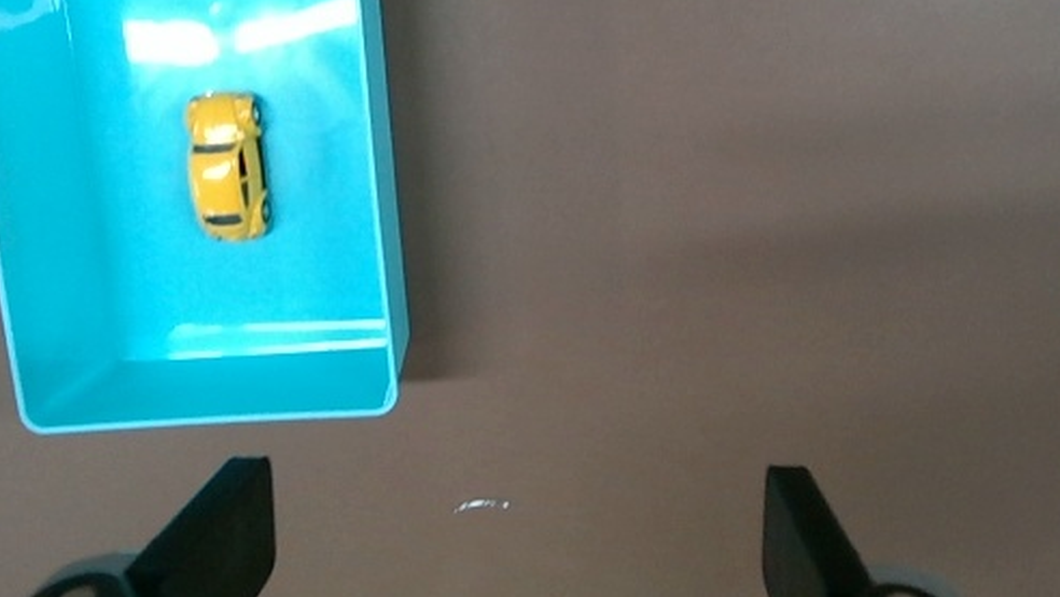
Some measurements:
Q: Find the depth of the car. Tell me briefly.
A: The camera is 56.3 centimeters from the car.
Q: How long does the car measure from end to end? Tell me briefly.
A: Best guess, 10.3 centimeters.
